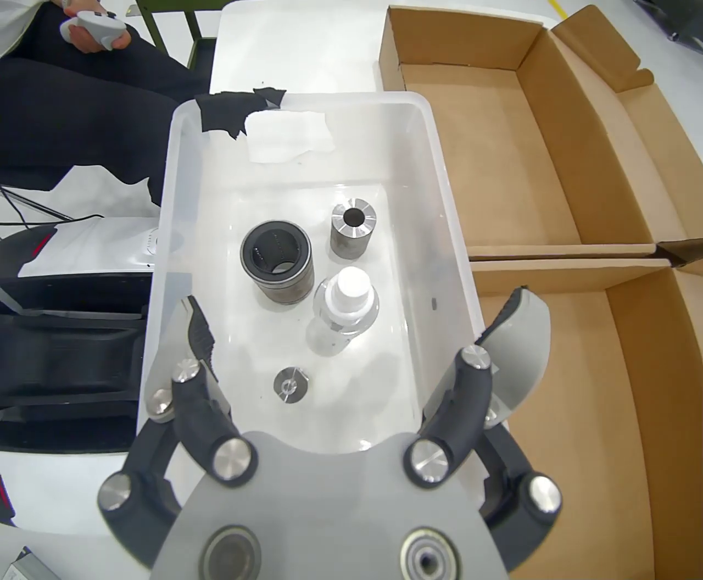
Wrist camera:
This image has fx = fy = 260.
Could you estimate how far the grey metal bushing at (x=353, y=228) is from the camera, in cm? 21.7
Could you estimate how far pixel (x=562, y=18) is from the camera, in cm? 144.6
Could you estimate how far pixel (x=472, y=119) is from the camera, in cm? 32.1
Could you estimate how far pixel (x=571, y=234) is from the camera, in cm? 27.8
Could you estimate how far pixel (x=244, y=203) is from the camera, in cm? 27.7
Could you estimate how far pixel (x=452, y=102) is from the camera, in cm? 32.8
